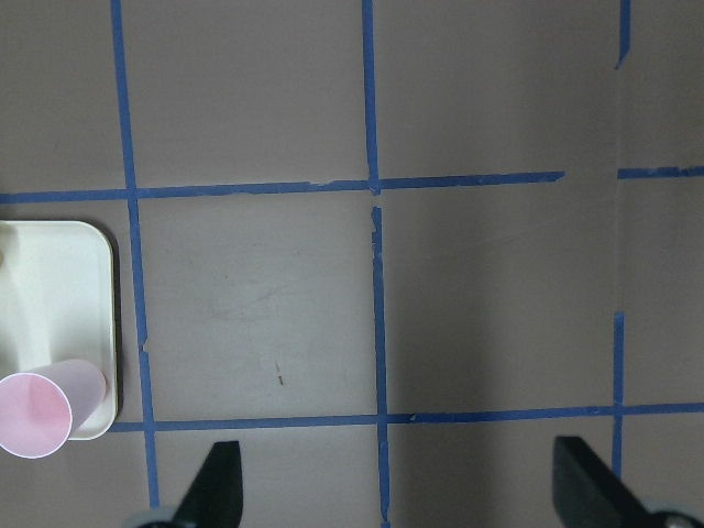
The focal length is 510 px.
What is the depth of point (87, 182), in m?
0.505
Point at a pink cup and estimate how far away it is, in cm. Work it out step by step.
Position in the image: (47, 400)
Edges: (41, 367), (61, 445)
Span in the image = sqrt((61 - 41)**2 + (445 - 367)**2) = 81 px
Actual span ~ 7.2 cm
Distance from the camera = focal length * actual span / span in the image = 510 * 7.2 / 81 = 45.3 cm
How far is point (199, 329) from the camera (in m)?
0.519
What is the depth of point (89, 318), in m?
0.516
